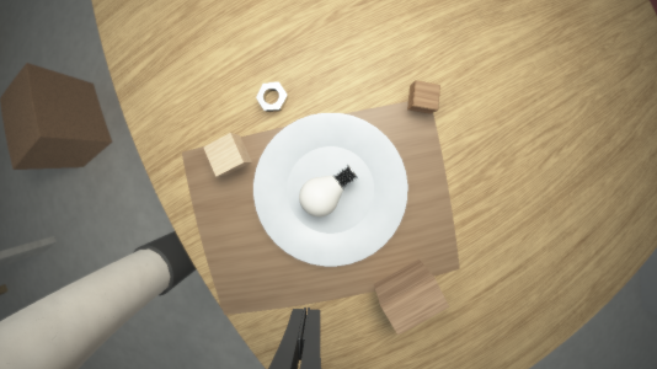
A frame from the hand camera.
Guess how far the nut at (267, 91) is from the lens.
43.5cm

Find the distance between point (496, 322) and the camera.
46.6cm

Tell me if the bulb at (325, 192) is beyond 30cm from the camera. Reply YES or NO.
YES

